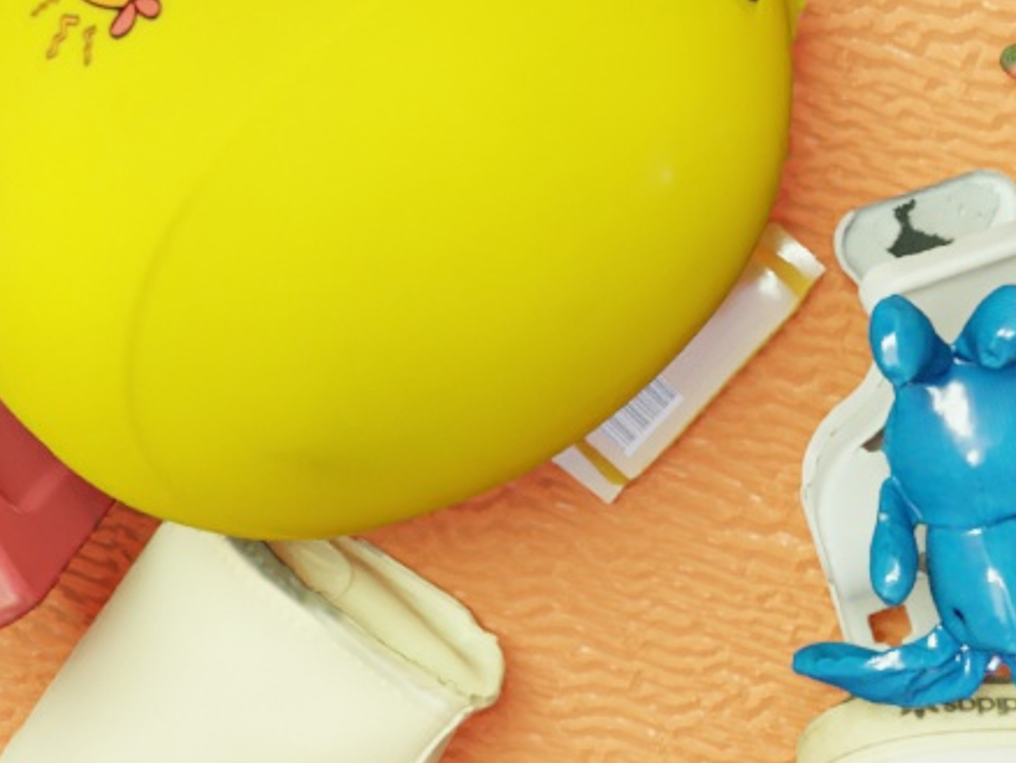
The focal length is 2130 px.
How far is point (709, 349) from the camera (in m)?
0.639
